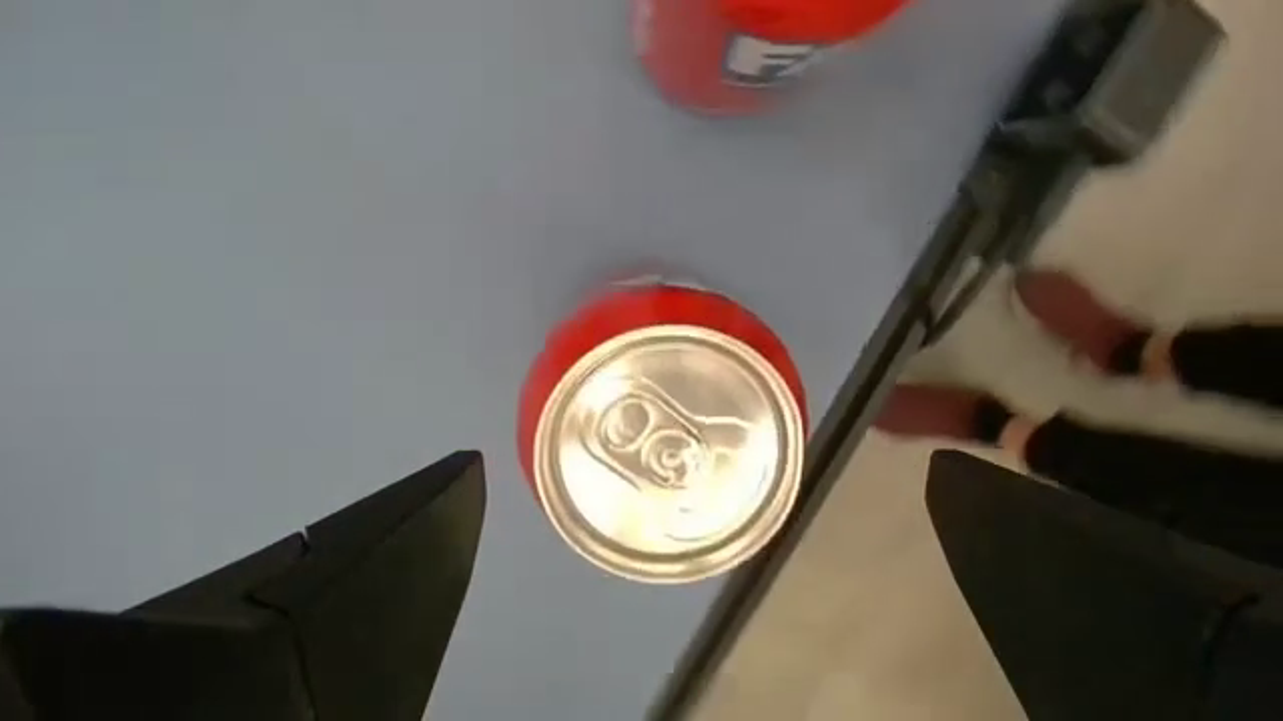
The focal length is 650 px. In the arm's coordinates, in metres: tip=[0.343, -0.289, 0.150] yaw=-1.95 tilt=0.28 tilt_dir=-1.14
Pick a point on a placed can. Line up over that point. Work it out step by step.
Placed can: pixel (662, 423)
Where the gripper would land: (680, 449)
Error right in the image ~ -0.003 m
Error up in the image ~ 0.005 m
Image right, in the arm's axes = (cos(yaw), sin(yaw)) = (cos(-1.95), sin(-1.95)) = (-0.370, -0.929)
Image up, in the arm's axes = (-sin(yaw), cos(yaw)) = (0.929, -0.370)
Move = error right * image right + error up * image up = -0.003 * (-0.370, -0.929) + 0.005 * (0.929, -0.370) = (0.006, 0.001) m
New position = tip + move = (0.343, -0.289) + (0.006, 0.001) = (0.349, -0.288) m
Distance to move = sqrt(0.006**2 + 0.001**2) = 0.006 m
Already lined up (within 0.02 m)? 0.006 < 0.02, so yes
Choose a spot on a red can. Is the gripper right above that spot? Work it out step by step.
Red can: pixel (724, 49)
Where the gripper would land: (680, 449)
Error right in the image ~ 0.018 m
Error up in the image ~ 0.085 m
Image right, in the arm's axes = (cos(yaw), sin(yaw)) = (cos(-1.95), sin(-1.95)) = (-0.370, -0.929)
Image up, in the arm's axes = (-sin(yaw), cos(yaw)) = (0.929, -0.370)
Move = error right * image right + error up * image up = 0.018 * (-0.370, -0.929) + 0.085 * (0.929, -0.370) = (0.072, -0.048) m
New position = tip + move = (0.343, -0.289) + (0.072, -0.048) = (0.415, -0.337) m
Distance to move = sqrt(0.072**2 + (-0.048)**2) = 0.087 m
Lined up (within 0.02 m)? 0.087 >= 0.02, so no
